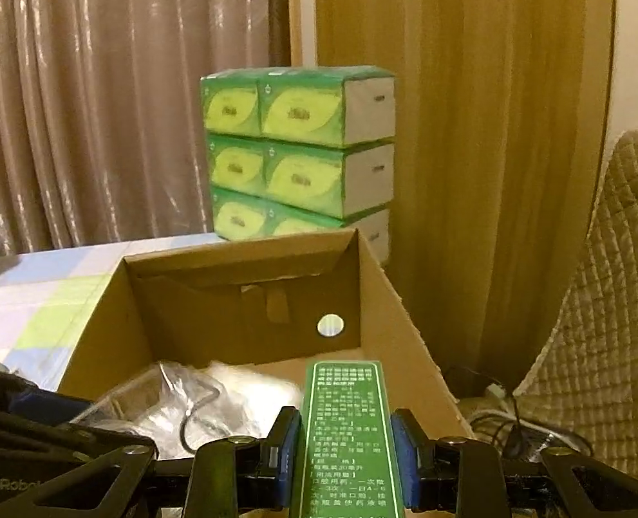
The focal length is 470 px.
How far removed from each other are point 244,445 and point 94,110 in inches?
62.17

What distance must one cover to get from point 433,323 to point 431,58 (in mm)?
473

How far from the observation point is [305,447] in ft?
0.388

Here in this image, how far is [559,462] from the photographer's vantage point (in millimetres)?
77

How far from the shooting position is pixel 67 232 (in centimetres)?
154.0

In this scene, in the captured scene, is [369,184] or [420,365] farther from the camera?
[369,184]

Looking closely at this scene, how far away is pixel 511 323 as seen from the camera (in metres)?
0.897

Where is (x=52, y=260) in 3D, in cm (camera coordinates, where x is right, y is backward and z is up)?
(-44.5, -72.0, 0.6)

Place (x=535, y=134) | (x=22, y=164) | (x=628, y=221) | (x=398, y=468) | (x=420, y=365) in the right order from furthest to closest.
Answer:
(x=22, y=164) > (x=535, y=134) > (x=628, y=221) > (x=420, y=365) > (x=398, y=468)

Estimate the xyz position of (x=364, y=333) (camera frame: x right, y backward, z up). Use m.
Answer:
(0.042, -0.449, -0.069)

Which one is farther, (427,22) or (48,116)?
(48,116)

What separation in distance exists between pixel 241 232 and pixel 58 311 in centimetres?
28.0

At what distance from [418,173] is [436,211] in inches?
2.97

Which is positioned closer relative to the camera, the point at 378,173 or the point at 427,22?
the point at 378,173

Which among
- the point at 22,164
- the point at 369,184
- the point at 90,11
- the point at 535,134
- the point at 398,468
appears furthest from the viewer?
the point at 22,164

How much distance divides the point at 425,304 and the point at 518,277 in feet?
0.617

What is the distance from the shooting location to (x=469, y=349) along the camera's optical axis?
0.913 metres

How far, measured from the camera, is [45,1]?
121.4cm

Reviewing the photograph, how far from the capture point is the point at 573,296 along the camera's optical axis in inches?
29.49

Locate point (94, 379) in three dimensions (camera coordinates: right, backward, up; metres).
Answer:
(-0.153, -0.295, -0.078)

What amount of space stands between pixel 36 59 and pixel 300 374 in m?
1.449

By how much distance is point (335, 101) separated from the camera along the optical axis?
49.4 cm

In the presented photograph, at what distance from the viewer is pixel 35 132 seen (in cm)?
136.3
